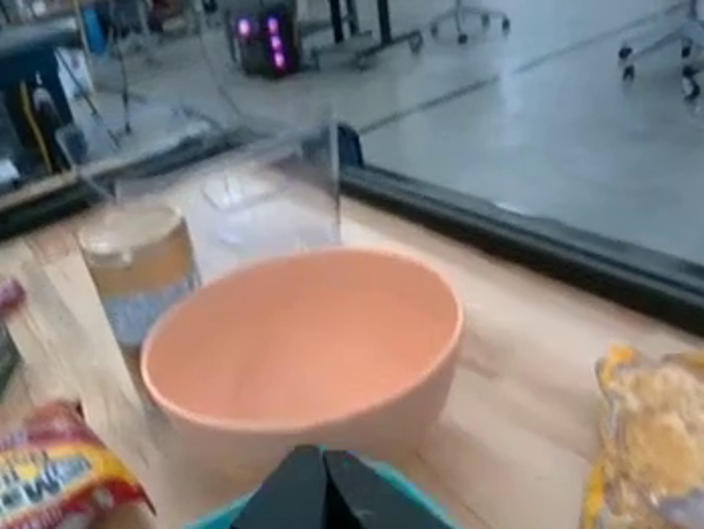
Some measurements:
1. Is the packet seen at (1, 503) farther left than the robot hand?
Yes.
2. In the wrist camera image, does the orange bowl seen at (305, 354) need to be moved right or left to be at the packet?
Left.
